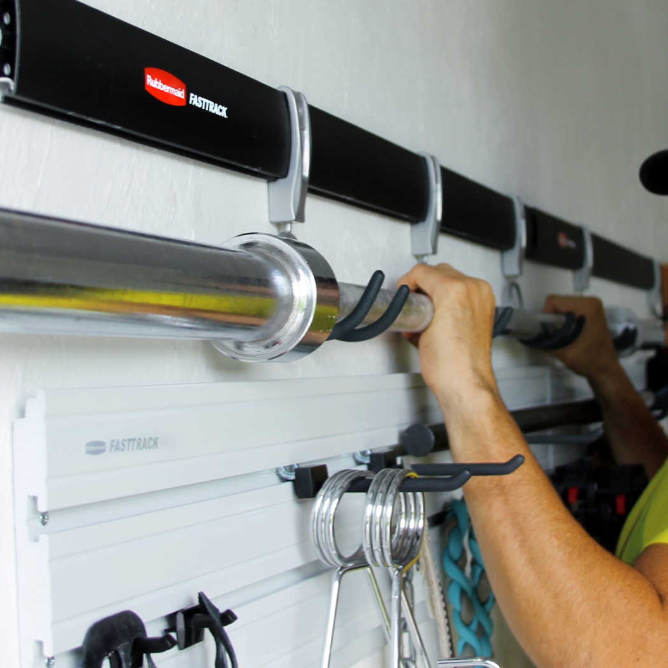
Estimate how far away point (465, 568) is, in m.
1.129
